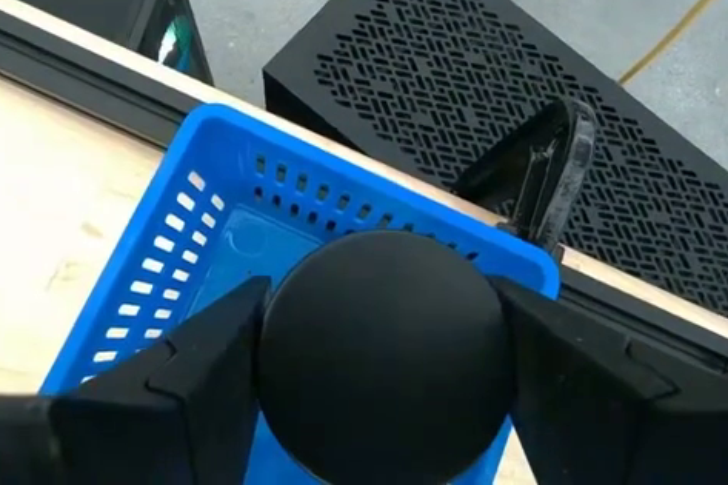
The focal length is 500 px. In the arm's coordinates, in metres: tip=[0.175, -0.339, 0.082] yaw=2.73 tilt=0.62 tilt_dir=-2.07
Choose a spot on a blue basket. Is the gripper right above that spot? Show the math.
Blue basket: at (194, 216)
Spot straight below the gripper: (375, 295)
Gap right in the image ≈ -0.050 m
Gap up in the image ≈ 0.029 m
Image right, in the arm's axes = (cos(yaw), sin(yaw)) = (cos(2.73), sin(2.73)) = (-0.916, 0.400)
Image up, in the arm's axes = (-sin(yaw), cos(yaw)) = (-0.400, -0.916)
Move = gap right × image right + gap up × image up = -0.050 × (-0.916, 0.400) + 0.029 × (-0.400, -0.916) = (0.034, -0.047) m
New position = tip + move = (0.175, -0.339) + (0.034, -0.047) = (0.209, -0.386) m
Length of the move = √(0.034² + (-0.047)²) = 0.058 m
Lined up (within 0.02 m)? 0.058 ≥ 0.02, so no
